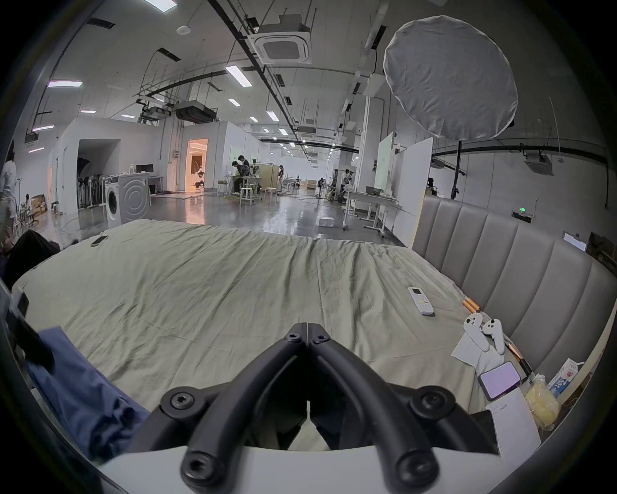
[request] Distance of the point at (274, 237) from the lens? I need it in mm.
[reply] Looks like 939 millimeters.
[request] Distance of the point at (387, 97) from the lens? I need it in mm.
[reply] Looks like 4471 millimeters.
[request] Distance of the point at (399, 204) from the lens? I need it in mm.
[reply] Looks like 3147 millimeters.
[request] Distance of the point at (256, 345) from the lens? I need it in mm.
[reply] Looks like 313 millimeters.
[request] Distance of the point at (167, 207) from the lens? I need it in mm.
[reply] Looks like 3730 millimeters.
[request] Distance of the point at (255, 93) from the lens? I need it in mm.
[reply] Looks like 5228 millimeters.
